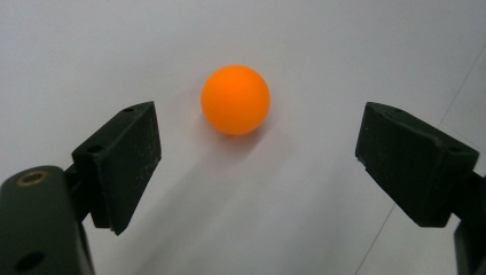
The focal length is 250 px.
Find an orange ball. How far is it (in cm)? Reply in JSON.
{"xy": [235, 94], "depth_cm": 13.1}
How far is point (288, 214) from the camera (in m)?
0.141
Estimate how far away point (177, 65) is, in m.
0.174
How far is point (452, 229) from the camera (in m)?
0.152
